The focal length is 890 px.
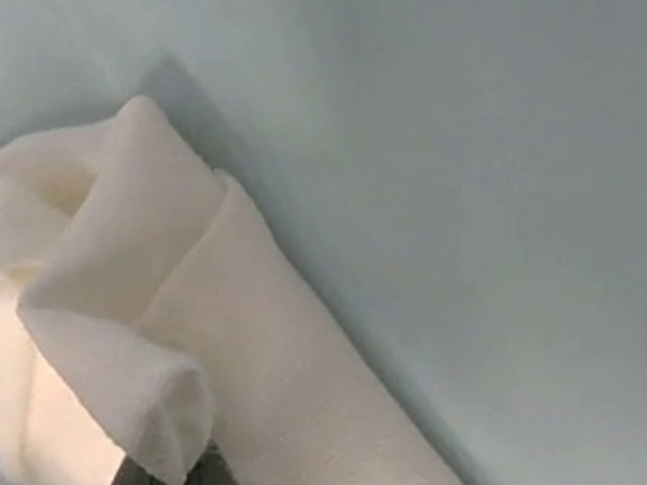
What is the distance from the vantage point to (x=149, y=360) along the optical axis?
0.132 meters

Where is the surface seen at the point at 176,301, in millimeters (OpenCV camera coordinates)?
(-25, 10, 150)

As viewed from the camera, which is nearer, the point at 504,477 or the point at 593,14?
the point at 593,14

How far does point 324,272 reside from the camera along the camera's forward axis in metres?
0.157

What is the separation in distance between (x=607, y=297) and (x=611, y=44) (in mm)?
37

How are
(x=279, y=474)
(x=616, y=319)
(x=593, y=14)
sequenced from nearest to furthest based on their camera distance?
(x=593, y=14) < (x=616, y=319) < (x=279, y=474)

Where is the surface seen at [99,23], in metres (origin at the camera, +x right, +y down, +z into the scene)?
(-0.038, -0.036, 0.150)

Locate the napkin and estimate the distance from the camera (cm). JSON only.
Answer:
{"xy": [135, 276], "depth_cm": 14.9}

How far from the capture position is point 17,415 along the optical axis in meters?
0.181

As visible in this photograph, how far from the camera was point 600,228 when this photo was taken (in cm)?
13.0

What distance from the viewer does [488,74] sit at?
12.5 centimetres

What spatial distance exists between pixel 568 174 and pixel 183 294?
0.063 metres

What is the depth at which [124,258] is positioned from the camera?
5.85 inches

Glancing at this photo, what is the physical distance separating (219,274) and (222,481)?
4.3cm

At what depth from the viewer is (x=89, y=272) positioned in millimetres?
147

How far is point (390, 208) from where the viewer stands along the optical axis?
0.471 feet

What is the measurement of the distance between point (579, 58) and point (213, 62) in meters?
0.055
